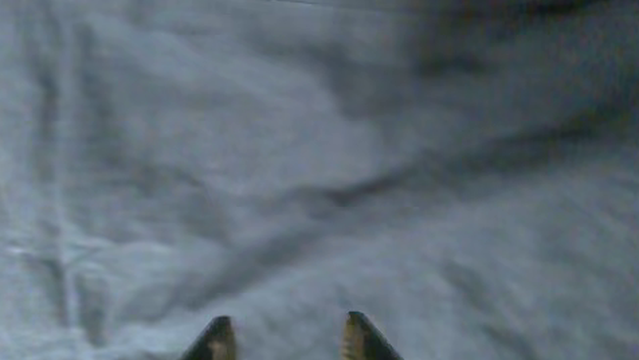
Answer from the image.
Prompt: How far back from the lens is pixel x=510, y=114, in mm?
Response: 156 millimetres

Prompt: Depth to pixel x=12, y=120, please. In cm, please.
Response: 18.2 centimetres

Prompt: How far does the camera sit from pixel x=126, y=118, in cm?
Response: 17.5 centimetres

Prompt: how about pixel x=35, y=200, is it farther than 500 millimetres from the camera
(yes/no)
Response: no

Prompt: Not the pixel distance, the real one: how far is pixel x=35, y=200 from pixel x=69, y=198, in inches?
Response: 0.7 inches

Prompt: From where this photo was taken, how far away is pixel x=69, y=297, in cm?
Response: 20.0 centimetres

